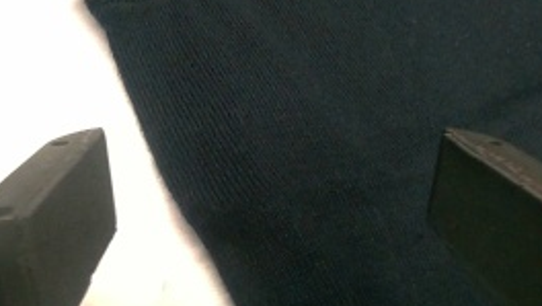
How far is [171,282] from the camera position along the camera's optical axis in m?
0.116

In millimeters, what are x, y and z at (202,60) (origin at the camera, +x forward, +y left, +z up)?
(150, 23, 31)

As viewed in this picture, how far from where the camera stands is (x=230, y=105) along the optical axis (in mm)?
141

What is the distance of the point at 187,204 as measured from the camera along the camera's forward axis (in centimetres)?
12.5

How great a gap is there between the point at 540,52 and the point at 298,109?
105mm

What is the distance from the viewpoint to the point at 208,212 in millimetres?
125

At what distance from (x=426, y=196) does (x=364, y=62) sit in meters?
0.054

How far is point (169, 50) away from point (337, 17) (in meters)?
0.065

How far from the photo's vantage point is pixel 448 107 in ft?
0.518

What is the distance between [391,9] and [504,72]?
0.160ft

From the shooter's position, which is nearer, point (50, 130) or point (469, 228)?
point (469, 228)

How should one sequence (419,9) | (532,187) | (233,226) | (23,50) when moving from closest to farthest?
(532,187) < (233,226) < (23,50) < (419,9)

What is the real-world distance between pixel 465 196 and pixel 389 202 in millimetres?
38

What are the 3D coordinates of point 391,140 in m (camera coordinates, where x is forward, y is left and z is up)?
(0.145, -0.038, 0.004)

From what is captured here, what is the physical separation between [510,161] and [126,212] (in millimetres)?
96

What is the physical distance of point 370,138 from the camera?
0.144 meters

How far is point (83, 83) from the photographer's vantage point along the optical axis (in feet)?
0.482

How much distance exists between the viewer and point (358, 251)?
125 millimetres

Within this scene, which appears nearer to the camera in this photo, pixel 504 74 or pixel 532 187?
pixel 532 187

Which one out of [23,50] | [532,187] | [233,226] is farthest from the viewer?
[23,50]

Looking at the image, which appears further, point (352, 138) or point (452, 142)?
point (352, 138)

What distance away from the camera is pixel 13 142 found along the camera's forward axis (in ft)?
0.431

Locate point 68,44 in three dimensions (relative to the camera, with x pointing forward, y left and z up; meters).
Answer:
(0.155, 0.071, 0.038)
